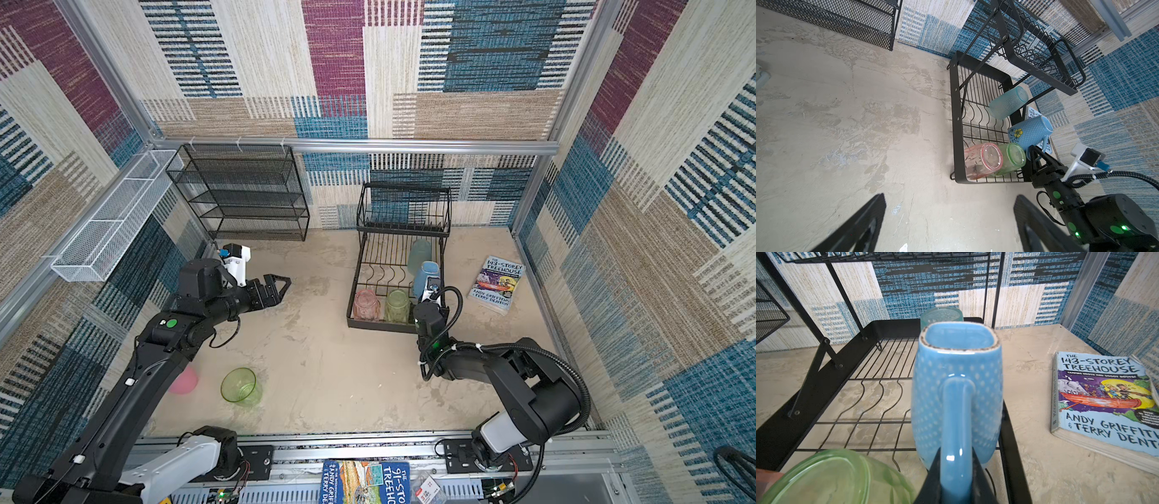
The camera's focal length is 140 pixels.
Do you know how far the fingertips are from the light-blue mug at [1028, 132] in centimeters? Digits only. 40.2
